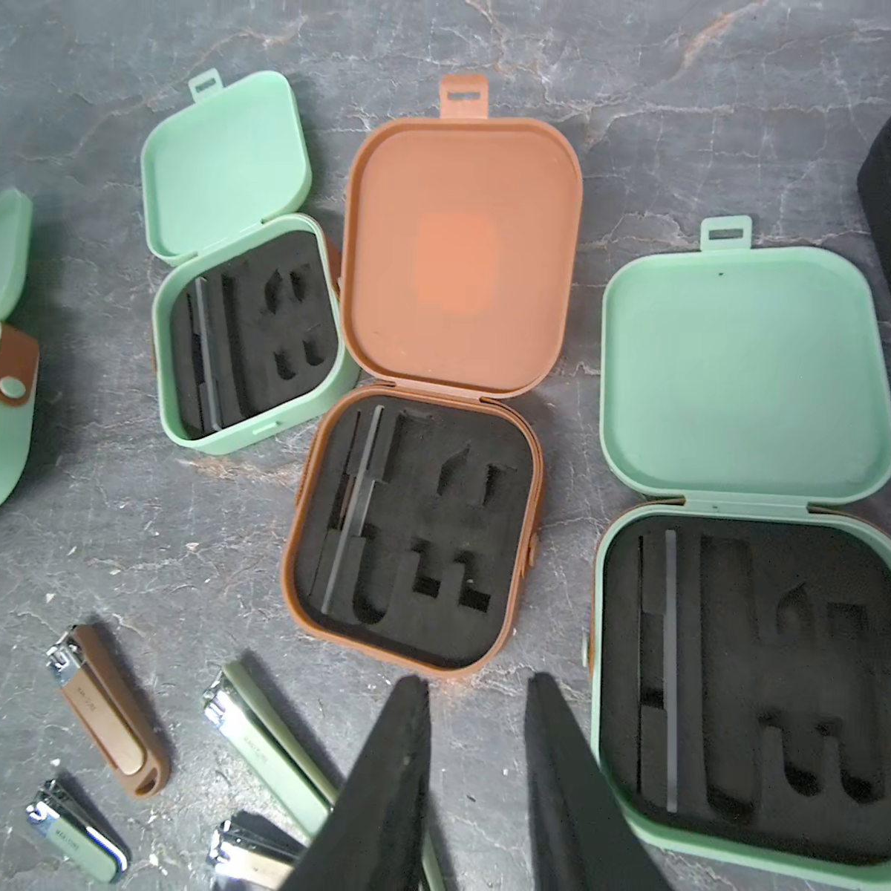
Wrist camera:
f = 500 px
To carry something from the mint-handled clipper at (239,713) over to the brown-handled clipper at (81,663), which direction in the camera image does the arm travel, right or left? Left
If a cloth is pulled across the picture starting from the right edge, which gets covered first: the brown-handled clipper at (81,663) or the mint-handled clipper at (239,713)? The mint-handled clipper
